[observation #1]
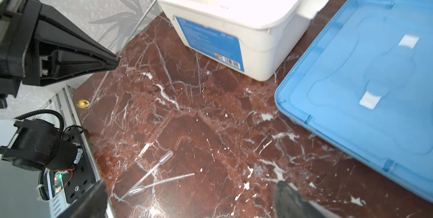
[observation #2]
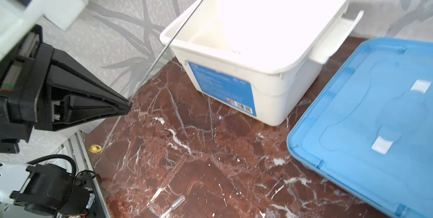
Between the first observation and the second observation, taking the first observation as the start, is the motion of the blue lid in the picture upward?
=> No
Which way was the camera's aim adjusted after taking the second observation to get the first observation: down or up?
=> Down
